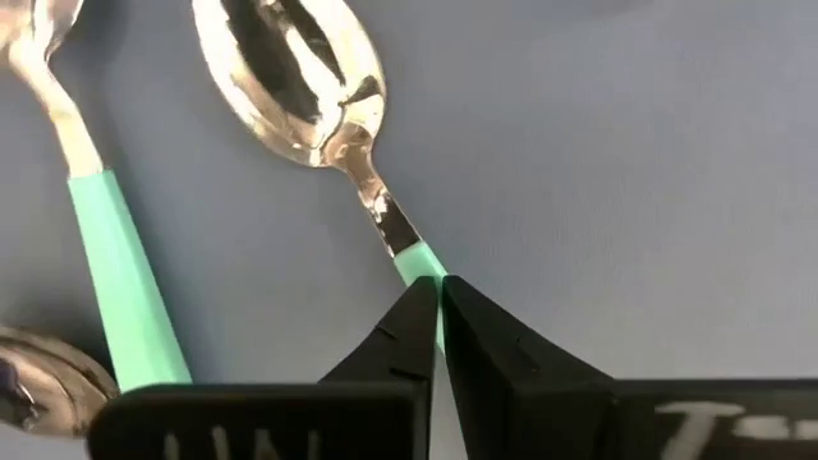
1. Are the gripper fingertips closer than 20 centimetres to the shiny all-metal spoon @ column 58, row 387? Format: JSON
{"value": true}
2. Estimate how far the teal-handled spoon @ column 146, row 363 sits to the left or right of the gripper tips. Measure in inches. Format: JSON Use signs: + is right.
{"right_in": -3.3}
